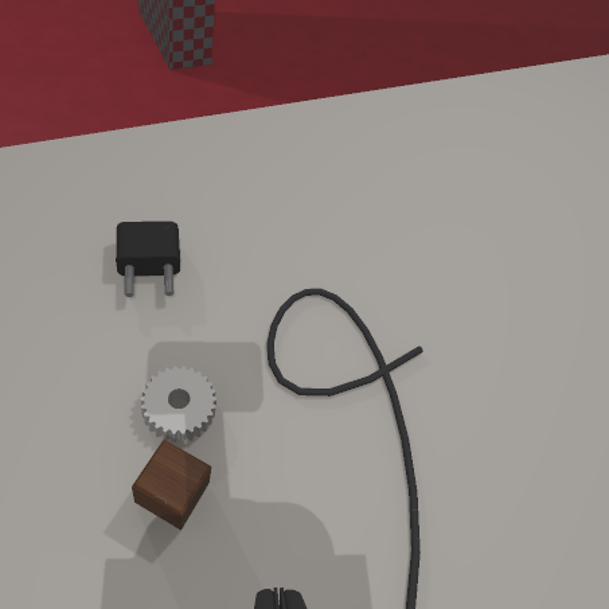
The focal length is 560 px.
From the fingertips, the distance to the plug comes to 0.176 metres.
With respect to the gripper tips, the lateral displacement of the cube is 0.035 metres left.
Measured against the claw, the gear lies left.
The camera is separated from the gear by 0.231 metres.
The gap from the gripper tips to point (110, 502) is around 0.099 metres.
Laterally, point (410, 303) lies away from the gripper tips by 0.079 metres right.
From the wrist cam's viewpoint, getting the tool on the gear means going up.
